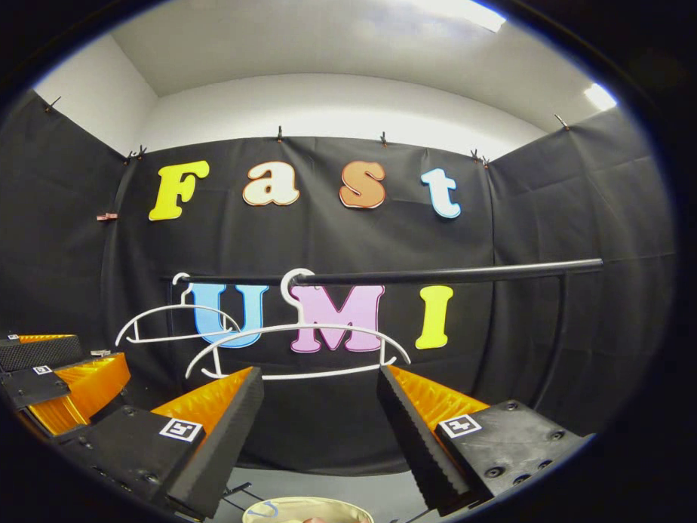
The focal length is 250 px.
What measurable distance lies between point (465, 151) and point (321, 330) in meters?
1.349

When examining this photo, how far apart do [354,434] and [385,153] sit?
148.2 centimetres

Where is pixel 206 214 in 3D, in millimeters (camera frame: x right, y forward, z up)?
(-567, 832, 220)

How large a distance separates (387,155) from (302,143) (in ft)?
1.320

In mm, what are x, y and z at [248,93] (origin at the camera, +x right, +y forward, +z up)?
(-663, 1224, 1403)

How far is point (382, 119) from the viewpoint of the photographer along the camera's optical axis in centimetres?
132.3

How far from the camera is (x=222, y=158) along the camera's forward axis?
0.881m

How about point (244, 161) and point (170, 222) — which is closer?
point (170, 222)

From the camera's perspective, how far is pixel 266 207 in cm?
89.6

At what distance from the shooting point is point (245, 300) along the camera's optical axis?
826 millimetres

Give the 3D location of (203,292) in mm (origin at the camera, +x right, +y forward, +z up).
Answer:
(-549, 789, -135)

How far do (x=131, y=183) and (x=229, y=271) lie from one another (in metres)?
0.714

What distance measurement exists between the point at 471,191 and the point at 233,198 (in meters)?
1.136

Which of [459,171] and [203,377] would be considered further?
[459,171]

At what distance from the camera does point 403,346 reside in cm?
91.6

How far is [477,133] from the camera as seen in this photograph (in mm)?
1441

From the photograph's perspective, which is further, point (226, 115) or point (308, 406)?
point (226, 115)

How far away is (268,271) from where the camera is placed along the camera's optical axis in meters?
0.863

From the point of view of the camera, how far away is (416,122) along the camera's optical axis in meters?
1.360

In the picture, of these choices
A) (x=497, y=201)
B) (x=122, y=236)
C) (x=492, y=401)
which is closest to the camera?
(x=122, y=236)

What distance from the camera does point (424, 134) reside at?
3.743 ft

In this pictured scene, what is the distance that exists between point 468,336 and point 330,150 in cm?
115.3

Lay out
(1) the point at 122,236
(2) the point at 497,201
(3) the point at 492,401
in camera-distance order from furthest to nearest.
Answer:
(2) the point at 497,201 > (3) the point at 492,401 > (1) the point at 122,236
